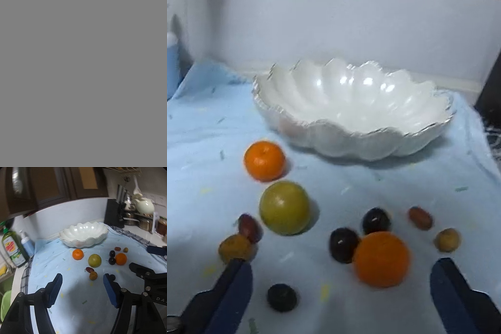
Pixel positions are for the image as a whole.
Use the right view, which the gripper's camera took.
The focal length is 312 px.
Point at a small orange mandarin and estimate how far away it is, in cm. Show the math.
Position in the image: (263, 160)
Endpoints: (246, 171), (284, 152)
Span in the image = sqrt((284 - 246)^2 + (171 - 152)^2) = 42 px
Physical span: about 4.6 cm
Distance = focal length * physical span / span in the image = 312 * 4.6 / 42 = 34.2 cm
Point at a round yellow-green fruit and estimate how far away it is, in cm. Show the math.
Position in the image: (283, 207)
Endpoints: (274, 182), (296, 234)
Span in the image = sqrt((296 - 274)^2 + (234 - 182)^2) = 56 px
Physical span: about 5.0 cm
Distance = focal length * physical span / span in the image = 312 * 5.0 / 56 = 27.9 cm
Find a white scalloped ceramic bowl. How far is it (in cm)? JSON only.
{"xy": [355, 111], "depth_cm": 50.4}
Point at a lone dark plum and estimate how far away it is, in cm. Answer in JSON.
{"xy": [281, 297], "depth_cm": 20.9}
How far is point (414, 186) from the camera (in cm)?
35.1
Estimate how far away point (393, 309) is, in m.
0.216
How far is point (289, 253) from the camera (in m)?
0.257
